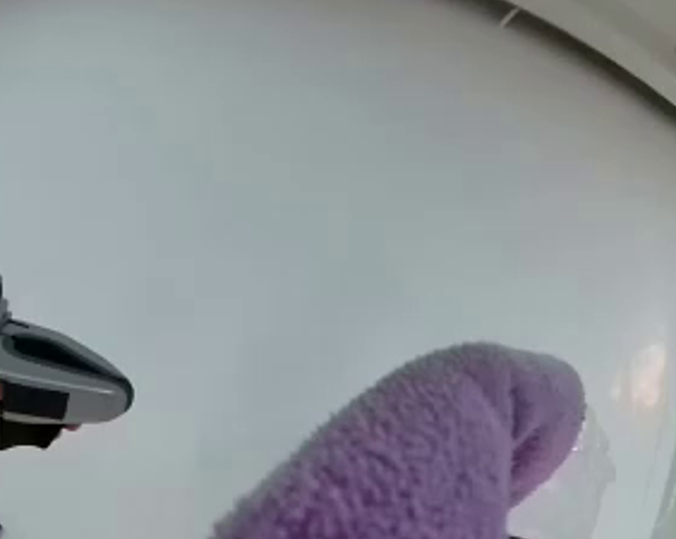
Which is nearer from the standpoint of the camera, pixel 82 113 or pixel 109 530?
pixel 109 530

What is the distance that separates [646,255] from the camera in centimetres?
95.8

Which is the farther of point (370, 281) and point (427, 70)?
point (427, 70)

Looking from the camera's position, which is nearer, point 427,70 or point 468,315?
point 468,315

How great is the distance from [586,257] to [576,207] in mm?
164

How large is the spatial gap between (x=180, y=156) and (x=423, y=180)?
25.09 inches

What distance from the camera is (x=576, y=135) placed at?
106.7cm

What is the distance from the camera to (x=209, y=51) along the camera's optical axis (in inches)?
41.14

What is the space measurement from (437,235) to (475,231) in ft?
0.368

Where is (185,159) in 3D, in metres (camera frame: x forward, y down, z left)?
(0.930, -0.294, 0.397)

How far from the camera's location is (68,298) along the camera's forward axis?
0.808 meters

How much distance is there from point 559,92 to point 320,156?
0.907 m

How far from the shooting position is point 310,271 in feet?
2.826

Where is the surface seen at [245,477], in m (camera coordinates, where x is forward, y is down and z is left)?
(0.717, 0.456, 0.218)

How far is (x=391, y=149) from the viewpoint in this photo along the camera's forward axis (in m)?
0.975

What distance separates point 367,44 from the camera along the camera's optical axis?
1.089 meters

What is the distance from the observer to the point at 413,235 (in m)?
0.906

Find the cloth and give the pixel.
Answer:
(389, 537)
